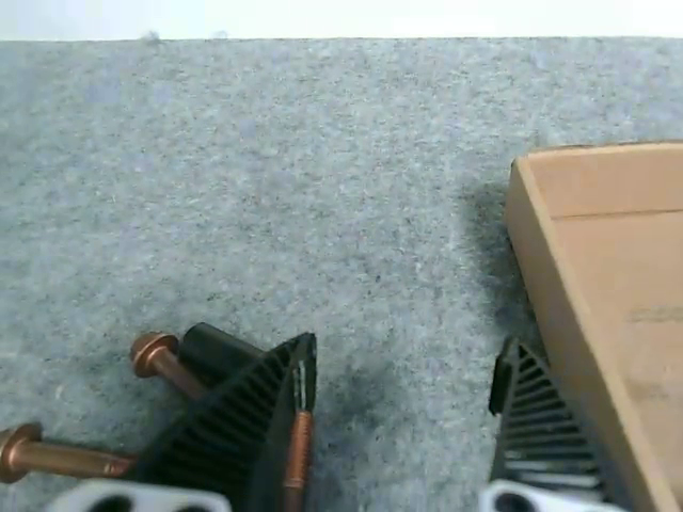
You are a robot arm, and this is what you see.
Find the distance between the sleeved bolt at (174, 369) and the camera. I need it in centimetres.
18.9 centimetres.

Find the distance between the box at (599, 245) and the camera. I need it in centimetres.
22.5 centimetres.

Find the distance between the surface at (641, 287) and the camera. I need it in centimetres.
20.8 centimetres.

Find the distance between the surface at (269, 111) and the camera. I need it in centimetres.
32.7 centimetres.

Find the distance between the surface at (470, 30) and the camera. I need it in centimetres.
37.8 centimetres.

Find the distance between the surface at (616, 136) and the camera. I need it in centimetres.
28.4 centimetres.

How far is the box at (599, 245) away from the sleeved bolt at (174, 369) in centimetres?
19.4 centimetres.

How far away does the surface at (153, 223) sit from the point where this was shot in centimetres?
25.8 centimetres.

